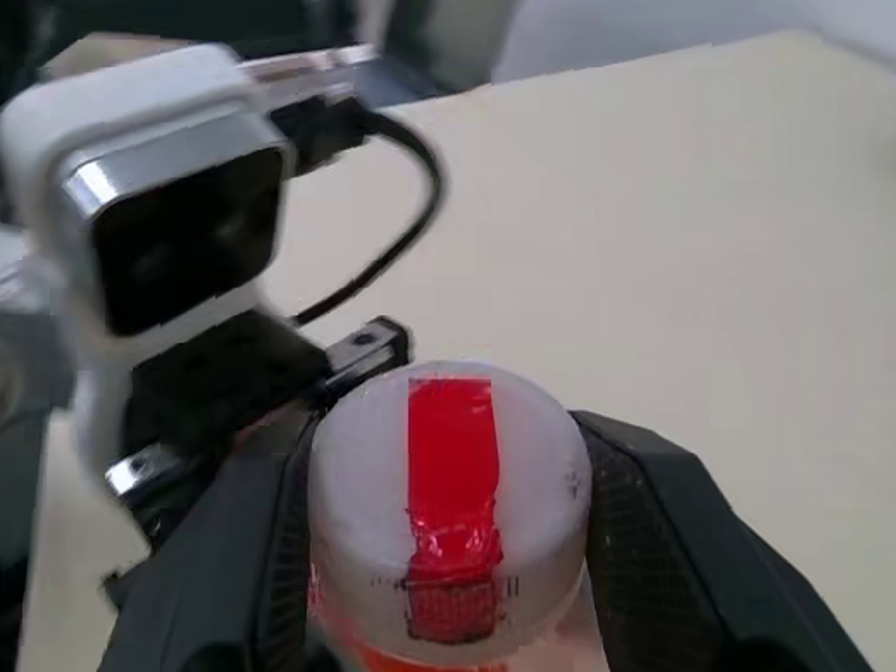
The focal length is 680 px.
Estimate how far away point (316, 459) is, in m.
0.091
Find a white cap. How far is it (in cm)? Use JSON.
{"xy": [452, 478], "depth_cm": 8.4}
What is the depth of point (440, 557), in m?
0.078
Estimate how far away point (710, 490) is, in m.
0.072
